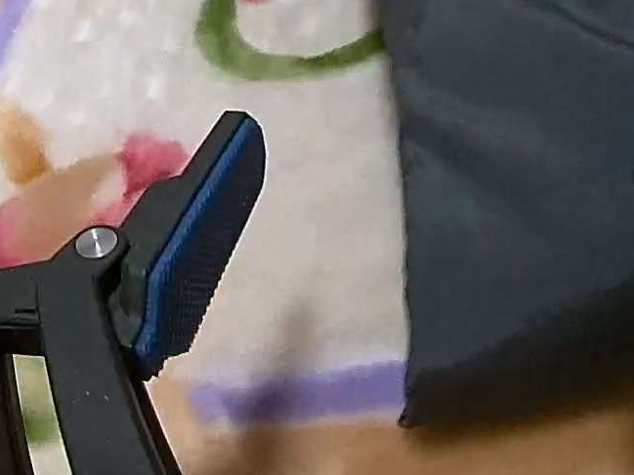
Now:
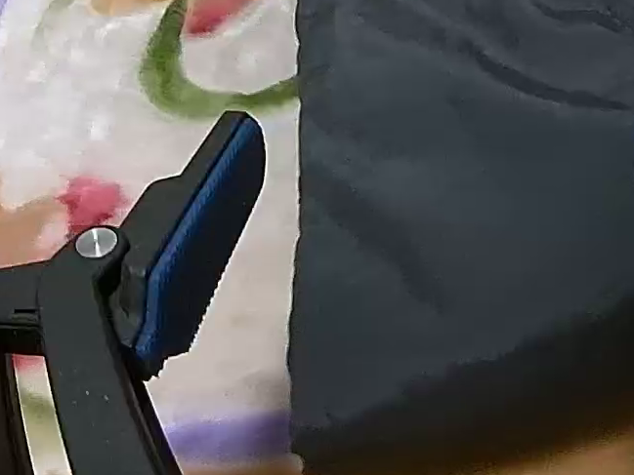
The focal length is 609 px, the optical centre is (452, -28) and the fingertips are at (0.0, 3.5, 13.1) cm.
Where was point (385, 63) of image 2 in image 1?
[475, 18]
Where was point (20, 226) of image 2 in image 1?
[73, 184]
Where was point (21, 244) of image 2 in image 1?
[73, 202]
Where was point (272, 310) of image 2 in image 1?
[356, 262]
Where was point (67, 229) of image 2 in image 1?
[121, 191]
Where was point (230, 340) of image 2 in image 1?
[302, 295]
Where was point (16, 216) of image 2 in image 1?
[68, 173]
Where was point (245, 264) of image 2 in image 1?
[319, 221]
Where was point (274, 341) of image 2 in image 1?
[357, 293]
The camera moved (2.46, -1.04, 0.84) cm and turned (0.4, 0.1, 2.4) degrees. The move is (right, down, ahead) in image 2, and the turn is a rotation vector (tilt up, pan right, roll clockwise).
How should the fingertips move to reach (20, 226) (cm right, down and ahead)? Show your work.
In image 1: (73, 184)
Lens distortion: too large to triangulate
Estimated depth ≈ 15.8 cm
Right of the camera ≈ -15.0 cm
Down from the camera ≈ 8.8 cm
From the fingertips = (right, down, depth) − fingertips = (-15.0, 8.8, 15.8) − (0.0, 3.5, 13.1) = (-15.0, 5.3, 2.7) cm
Is that point where the fingertips would close? no
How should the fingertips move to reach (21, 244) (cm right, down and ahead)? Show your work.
In image 1: (73, 202)
Lens distortion: too large to triangulate
Estimated depth ≈ 15.2 cm
Right of the camera ≈ -14.6 cm
Down from the camera ≈ 9.2 cm
From the fingertips = (right, down, depth) − fingertips = (-14.6, 9.2, 15.2) − (0.0, 3.5, 13.1) = (-14.6, 5.7, 2.1) cm
Is that point where the fingertips would close? no
